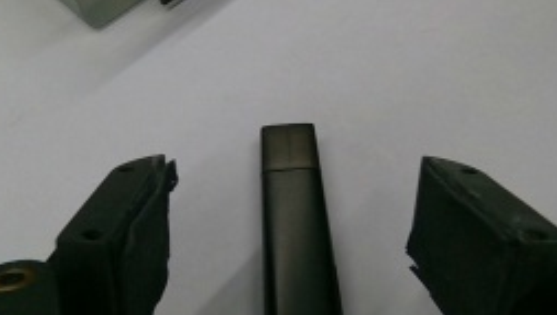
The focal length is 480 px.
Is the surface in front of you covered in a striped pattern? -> No, the surface is plain and pale.
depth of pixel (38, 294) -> The picture puts pixel (38, 294) at a depth of 62 millimetres.
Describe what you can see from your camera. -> A long, narrow black object with a seam near its far end lies on a plain, pale surface, between my two black gripper fingers. At the top left, part of a grey-green object with a corner is visible, with a small piece of something dark beside it.
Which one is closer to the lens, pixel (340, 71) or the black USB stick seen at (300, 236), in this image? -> For pixel (340, 71) versus the black USB stick seen at (300, 236), closer to the camera is the black USB stick seen at (300, 236).
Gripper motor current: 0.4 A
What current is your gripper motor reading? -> It reads 0.4 A.
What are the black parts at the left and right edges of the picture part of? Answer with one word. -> Gripper
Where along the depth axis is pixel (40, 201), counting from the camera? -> Seen from the camera, pixel (40, 201) lies at a depth of 136 millimetres.
